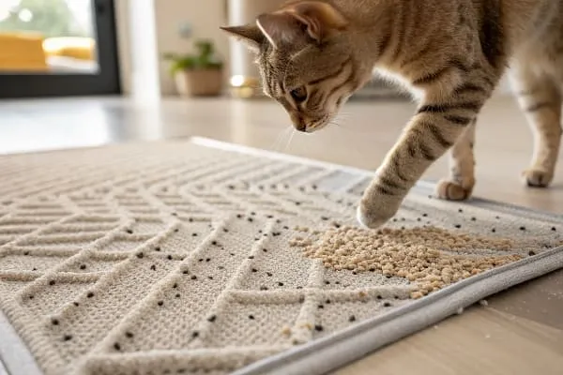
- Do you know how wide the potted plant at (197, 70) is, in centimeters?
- 21.2 centimeters
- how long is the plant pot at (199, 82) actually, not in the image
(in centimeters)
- 16.8 centimeters
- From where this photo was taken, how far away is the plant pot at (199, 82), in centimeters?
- 316.2 centimeters
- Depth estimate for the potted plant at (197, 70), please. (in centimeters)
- 314.2 centimeters
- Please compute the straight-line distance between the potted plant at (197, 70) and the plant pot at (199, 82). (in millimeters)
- 46 millimeters
